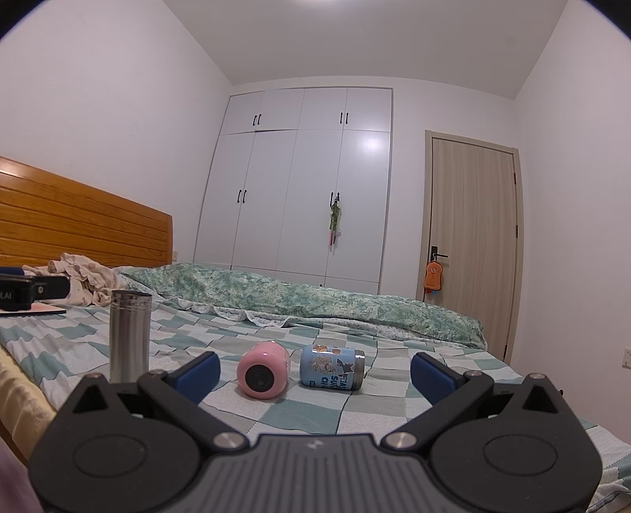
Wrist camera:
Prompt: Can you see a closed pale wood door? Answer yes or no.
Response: yes

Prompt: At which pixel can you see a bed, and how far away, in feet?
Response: (316, 410), 1.4 ft

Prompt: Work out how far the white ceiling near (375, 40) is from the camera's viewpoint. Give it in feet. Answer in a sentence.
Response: The camera is 6.2 ft from the white ceiling near (375, 40).

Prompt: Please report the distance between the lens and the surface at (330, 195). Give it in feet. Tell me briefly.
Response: Approximately 8.0 ft.

